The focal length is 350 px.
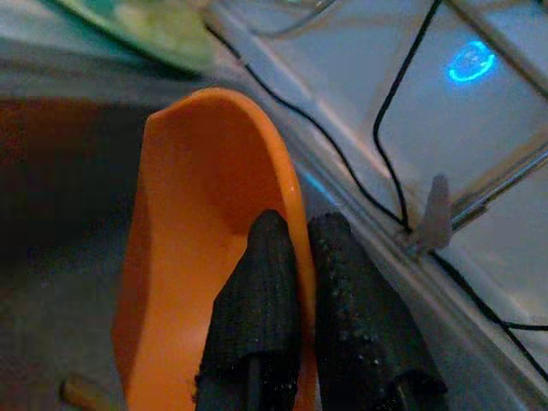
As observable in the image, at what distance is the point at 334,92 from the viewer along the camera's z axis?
0.39 meters

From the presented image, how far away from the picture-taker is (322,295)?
7.0 centimetres

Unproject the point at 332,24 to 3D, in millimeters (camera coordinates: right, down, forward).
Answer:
(64, -191, 367)

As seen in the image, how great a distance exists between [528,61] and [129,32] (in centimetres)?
35.4

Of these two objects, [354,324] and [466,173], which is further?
[466,173]

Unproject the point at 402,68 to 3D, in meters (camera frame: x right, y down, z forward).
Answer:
(0.130, -0.132, 0.340)

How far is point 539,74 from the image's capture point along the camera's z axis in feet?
1.05

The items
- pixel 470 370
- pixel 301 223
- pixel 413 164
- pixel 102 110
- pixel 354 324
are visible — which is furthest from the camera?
pixel 413 164

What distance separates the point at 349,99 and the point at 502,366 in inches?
12.23

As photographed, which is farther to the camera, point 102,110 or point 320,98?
point 320,98

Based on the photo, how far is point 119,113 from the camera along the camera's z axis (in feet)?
0.62

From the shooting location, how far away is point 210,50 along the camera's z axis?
318 millimetres

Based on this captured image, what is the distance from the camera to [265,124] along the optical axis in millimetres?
100

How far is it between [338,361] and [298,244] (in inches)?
1.08

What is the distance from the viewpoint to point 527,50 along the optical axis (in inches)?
12.46

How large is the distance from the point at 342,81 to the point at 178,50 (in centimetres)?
19.0

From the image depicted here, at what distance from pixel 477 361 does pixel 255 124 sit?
1.116 ft

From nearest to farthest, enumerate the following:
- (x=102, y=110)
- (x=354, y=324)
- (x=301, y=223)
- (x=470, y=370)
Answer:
(x=354, y=324)
(x=301, y=223)
(x=102, y=110)
(x=470, y=370)

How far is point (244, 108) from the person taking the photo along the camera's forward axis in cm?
10.7

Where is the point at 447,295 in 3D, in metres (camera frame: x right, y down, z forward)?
(0.179, 0.098, 0.347)

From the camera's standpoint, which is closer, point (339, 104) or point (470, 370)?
point (470, 370)

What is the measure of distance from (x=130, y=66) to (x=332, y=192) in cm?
20.7

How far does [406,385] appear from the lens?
5.4cm
